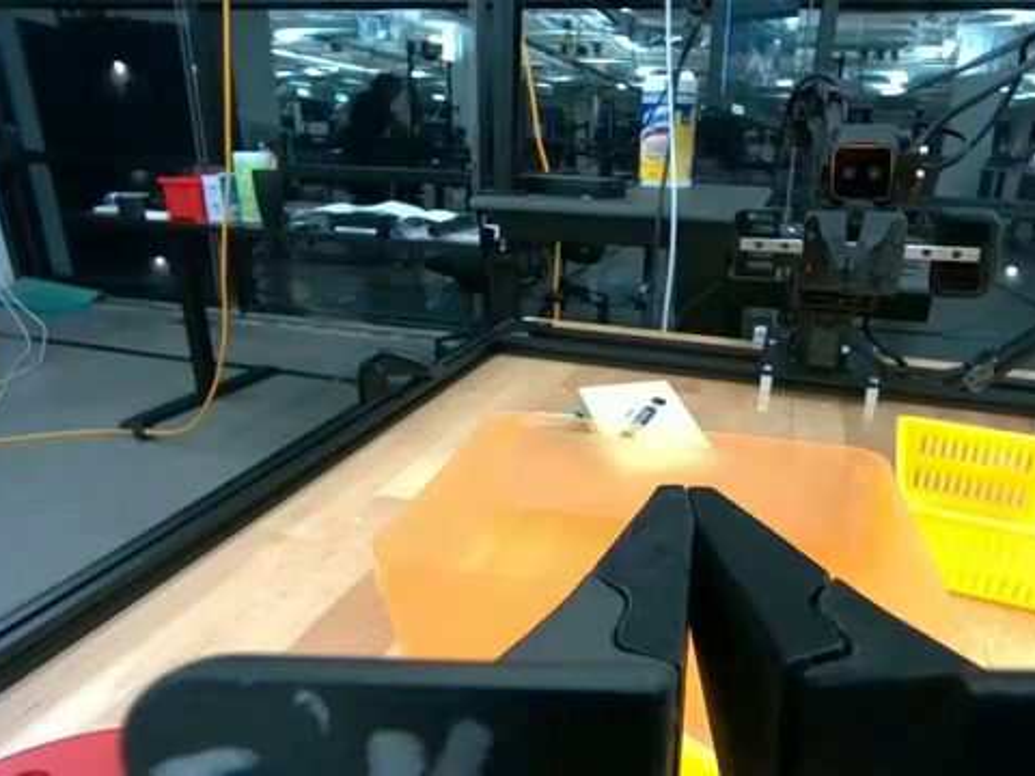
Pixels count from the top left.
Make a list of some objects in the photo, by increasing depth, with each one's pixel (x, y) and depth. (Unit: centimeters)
- orange translucent bin: [529, 503], 48.3 cm
- black desk: [708, 212], 105.3 cm
- red plastic object: [184, 195], 218.1 cm
- black desk: [192, 289], 251.3 cm

